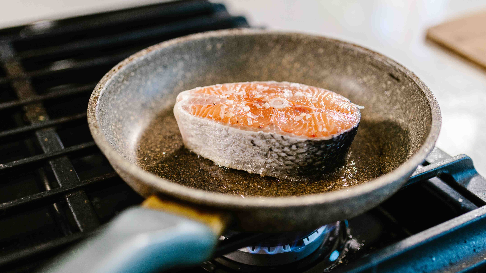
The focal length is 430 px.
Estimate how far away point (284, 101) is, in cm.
34.5
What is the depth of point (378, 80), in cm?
38.2
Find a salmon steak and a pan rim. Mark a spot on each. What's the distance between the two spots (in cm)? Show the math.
Salmon steak: pixel (269, 126), depth ≈ 32.4 cm
Pan rim: pixel (257, 200), depth ≈ 24.2 cm
Offset in the image plane ≈ 4.4 cm
Depth offset = 32.4 - 24.2 = 8.2 cm
Total distance = sqrt(offset in the image plane^2 + depth offset^2) = sqrt(4.4^2 + 8.2^2) = 9.3 cm
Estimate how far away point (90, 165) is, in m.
0.398
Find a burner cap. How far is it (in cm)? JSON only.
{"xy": [281, 248], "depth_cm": 31.1}
